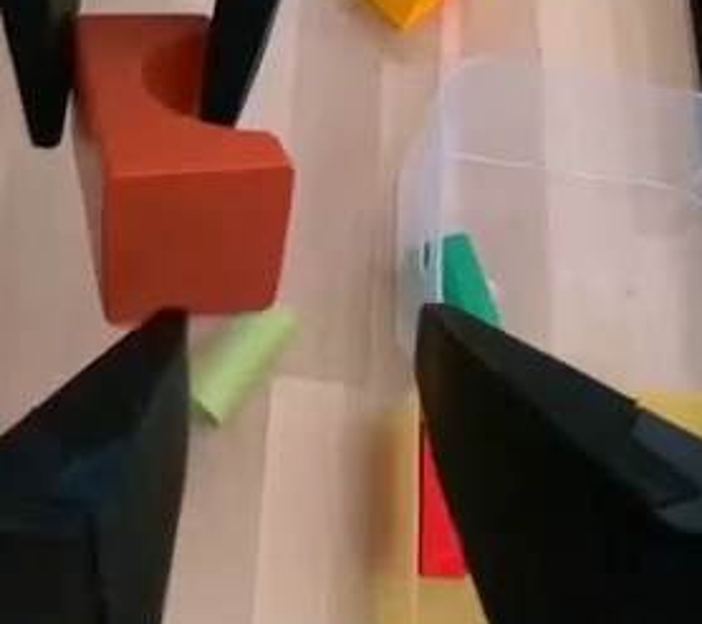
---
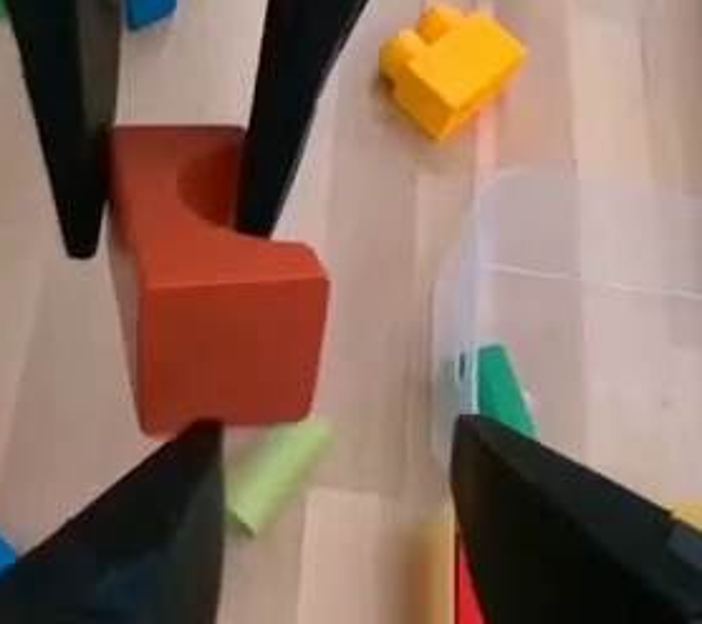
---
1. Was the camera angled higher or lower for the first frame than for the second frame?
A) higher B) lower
B) lower
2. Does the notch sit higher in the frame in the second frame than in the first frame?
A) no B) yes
A) no
